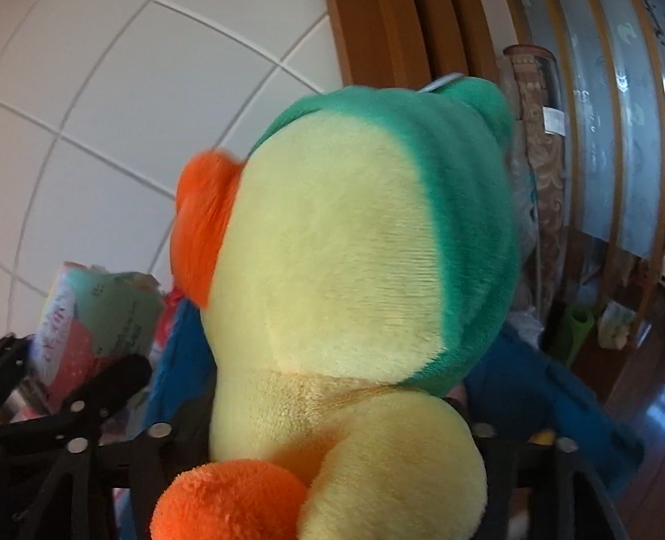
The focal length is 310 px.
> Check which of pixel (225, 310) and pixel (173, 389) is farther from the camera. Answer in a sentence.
Pixel (173, 389) is further.
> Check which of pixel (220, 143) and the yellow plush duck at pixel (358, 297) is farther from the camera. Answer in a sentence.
Pixel (220, 143) is further.
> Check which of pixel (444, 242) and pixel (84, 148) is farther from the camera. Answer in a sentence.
Pixel (84, 148) is further.
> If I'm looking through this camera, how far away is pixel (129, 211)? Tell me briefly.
Somewhere near 62.6cm.
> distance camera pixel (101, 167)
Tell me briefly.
56.1cm, roughly.
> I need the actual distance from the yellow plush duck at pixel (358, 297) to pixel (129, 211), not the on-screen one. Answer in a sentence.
It's about 76.9cm.
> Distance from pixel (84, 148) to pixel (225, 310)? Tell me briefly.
Roughly 79.1cm in a straight line.
